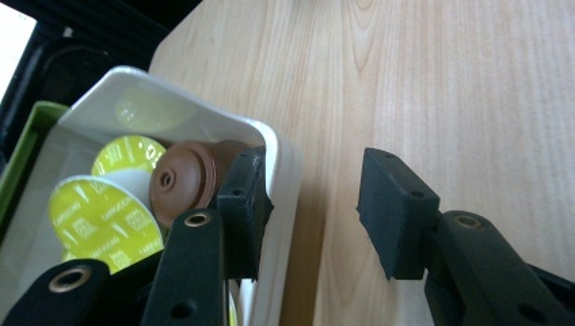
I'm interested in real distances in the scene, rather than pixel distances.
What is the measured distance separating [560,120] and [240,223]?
116 mm

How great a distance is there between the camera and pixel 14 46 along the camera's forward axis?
4.462 ft

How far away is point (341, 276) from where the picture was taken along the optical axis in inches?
5.76

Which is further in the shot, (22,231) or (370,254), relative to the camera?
(22,231)

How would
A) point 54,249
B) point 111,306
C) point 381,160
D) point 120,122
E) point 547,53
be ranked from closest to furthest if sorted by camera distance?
point 111,306
point 381,160
point 547,53
point 120,122
point 54,249

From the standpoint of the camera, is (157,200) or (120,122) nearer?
(157,200)

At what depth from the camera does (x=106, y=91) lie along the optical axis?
124mm

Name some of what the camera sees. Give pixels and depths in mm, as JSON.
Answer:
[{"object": "brown capsule", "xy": [183, 182], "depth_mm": 118}]

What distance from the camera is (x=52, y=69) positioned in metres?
0.791

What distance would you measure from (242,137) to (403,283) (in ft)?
0.318

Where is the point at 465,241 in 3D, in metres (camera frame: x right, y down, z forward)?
(0.038, 0.017, 0.062)

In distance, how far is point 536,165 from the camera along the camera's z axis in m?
0.104

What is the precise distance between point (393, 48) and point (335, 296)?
13.7cm

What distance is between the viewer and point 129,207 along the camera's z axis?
0.402 feet

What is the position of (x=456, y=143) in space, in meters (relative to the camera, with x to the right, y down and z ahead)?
(0.073, -0.009, 0.126)

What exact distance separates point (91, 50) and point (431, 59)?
1000 mm

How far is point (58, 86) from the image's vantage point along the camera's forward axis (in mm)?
814

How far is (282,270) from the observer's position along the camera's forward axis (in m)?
0.122
